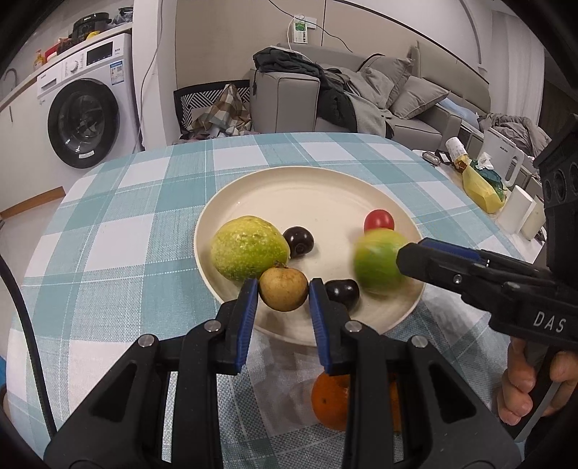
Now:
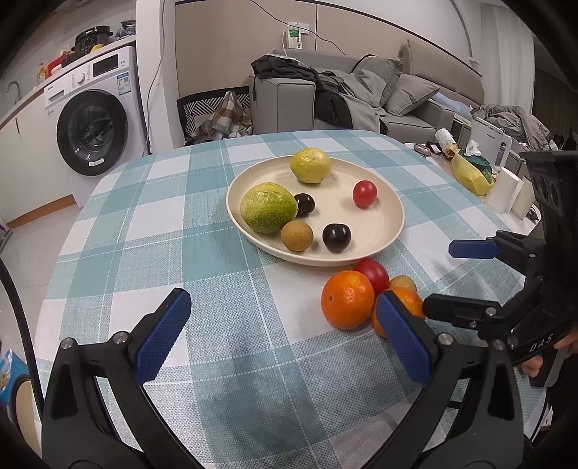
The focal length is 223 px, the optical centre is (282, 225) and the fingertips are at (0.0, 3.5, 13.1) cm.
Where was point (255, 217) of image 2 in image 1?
[227, 269]
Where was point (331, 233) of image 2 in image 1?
[333, 292]
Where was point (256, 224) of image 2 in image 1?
[229, 277]
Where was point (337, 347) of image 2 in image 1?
[327, 441]
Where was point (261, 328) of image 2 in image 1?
[233, 415]
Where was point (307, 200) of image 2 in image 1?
[303, 237]
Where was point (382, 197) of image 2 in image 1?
[400, 232]
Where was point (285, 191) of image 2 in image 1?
[272, 233]
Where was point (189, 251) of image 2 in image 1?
[150, 299]
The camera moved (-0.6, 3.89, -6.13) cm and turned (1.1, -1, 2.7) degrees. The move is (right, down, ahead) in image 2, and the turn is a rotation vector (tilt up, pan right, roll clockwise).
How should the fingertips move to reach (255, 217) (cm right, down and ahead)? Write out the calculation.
Match in image 1: (227, 269)
Lens distortion: small
Without the rotation = (227, 269) rotated by (-1.1, 1, -2.7) degrees = (233, 276)
Parallax in y = 276 - 217 = 59 px
Pixels from centre = 276 - 225 = 51 px
Depth = (focal length · move down - pixels from centre · move ahead) / parallax = (223 · 3.89 - 51 · (-6.13)) / 59 = (867.47 - (-312.63)) / 59 = 1180.1 / 59 = 20.0 cm
Right of the camera = (x - centre x) · depth / focal length = (255 - 282) · 20.0 / 223 = -2.4 cm
Down from the camera = (y - centre y) · depth / focal length = (217 - 225) · 20.0 / 223 = -0.7 cm
From the fingertips = (right, down, depth) - fingertips = (-2.4, -0.7, 20.0) - (0.0, 3.5, 13.1) = (-2.4, -4.2, 6.9) cm
Between the fingers? no
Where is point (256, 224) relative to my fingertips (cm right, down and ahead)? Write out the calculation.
Match in image 1: (229, 277)
Lens distortion: small
Without the rotation = (229, 277) rotated by (-1.1, 1, -2.7) degrees = (235, 284)
Parallax in y = 284 - 224 = 60 px
Pixels from centre = 284 - 225 = 59 px
Depth = (focal length · move down - pixels from centre · move ahead) / parallax = (223 · 3.89 - 59 · (-6.13)) / 60 = (867.47 - (-361.67)) / 60 = 1229.14 / 60 = 20.5 cm
Right of the camera = (x - centre x) · depth / focal length = (256 - 282) · 20.5 / 223 = -2.4 cm
Down from the camera = (y - centre y) · depth / focal length = (224 - 225) · 20.5 / 223 = -0.1 cm
From the fingertips = (right, down, depth) - fingertips = (-2.4, -0.1, 20.5) - (0.0, 3.5, 13.1) = (-2.4, -3.6, 7.4) cm
Between the fingers? no
